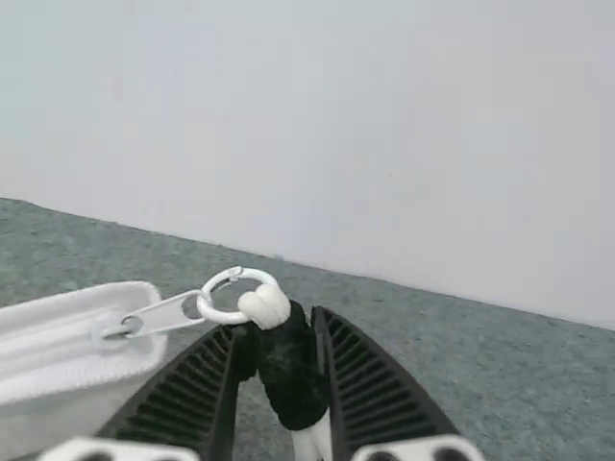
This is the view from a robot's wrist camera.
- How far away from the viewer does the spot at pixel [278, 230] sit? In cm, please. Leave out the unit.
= 45.6
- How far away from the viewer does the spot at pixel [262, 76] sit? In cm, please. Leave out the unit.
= 38.0
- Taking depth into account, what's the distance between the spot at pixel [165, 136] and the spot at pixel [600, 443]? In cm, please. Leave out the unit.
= 46.0
